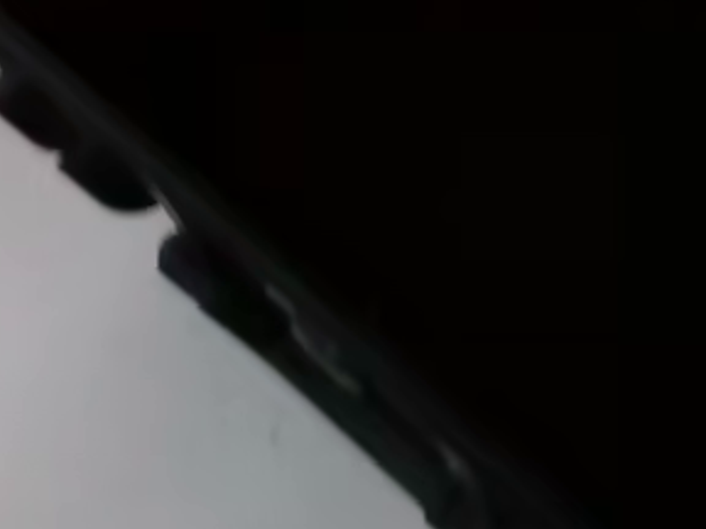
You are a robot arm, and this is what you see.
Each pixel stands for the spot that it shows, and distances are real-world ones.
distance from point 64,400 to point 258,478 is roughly 6.6cm
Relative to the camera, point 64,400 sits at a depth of 43.0cm.
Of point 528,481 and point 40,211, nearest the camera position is point 528,481.
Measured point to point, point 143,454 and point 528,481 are 16.4cm apart.
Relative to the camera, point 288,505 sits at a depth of 39.5cm.
